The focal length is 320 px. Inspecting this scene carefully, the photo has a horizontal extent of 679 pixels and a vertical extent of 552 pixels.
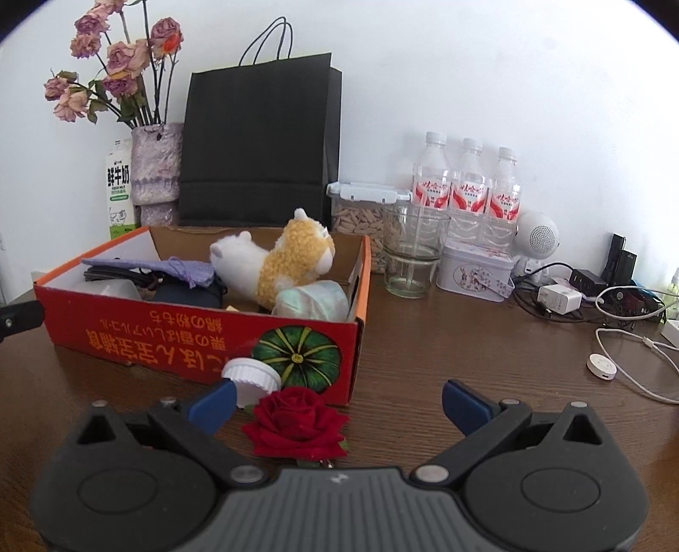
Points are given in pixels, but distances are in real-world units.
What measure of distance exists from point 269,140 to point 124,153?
1.112 feet

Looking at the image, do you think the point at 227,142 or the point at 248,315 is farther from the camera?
the point at 227,142

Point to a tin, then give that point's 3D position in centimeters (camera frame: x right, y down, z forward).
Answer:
(475,269), at (18.5, -5.1, 40.7)

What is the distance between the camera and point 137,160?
1.419 feet

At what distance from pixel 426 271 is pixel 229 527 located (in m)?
0.378

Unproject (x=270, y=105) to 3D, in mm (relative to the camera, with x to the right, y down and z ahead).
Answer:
(-104, -295, 385)

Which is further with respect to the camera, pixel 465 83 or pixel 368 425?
pixel 465 83

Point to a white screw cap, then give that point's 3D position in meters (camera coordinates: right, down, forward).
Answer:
(250,378), at (-0.056, 0.044, 0.187)

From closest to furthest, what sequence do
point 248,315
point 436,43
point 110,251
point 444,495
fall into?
1. point 444,495
2. point 248,315
3. point 110,251
4. point 436,43

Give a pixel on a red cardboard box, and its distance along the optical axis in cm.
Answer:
(169, 335), 20.2 cm

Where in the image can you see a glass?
[413, 255]

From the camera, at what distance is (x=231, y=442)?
180 mm

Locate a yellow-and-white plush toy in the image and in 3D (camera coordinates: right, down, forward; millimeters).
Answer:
[280, 259], at (-58, -46, 298)

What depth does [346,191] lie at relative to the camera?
41.2cm

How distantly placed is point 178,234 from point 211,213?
8.3 cm

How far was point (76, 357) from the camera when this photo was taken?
22.4cm

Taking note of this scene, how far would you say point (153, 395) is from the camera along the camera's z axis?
0.205 metres

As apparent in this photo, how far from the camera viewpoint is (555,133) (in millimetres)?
405

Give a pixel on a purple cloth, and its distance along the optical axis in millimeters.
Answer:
[169, 267], 270 millimeters

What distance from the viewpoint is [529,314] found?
0.381 meters

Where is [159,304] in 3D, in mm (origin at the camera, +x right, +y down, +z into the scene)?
(-123, -2, 189)

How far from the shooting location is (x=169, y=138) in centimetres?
43.1

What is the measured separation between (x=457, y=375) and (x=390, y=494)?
231 mm
